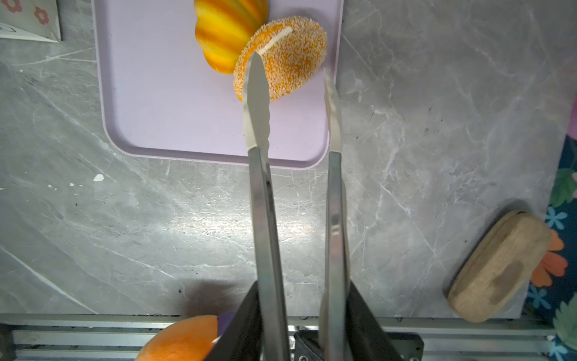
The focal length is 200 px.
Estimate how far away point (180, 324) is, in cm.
25.0
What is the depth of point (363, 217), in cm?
28.4
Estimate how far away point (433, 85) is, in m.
0.26
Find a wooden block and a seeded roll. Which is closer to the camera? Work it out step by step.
Wooden block: pixel (496, 265), depth ≈ 26.6 cm
Seeded roll: pixel (287, 59), depth ≈ 19.5 cm
Comparison: 19.5 < 26.6
Answer: seeded roll
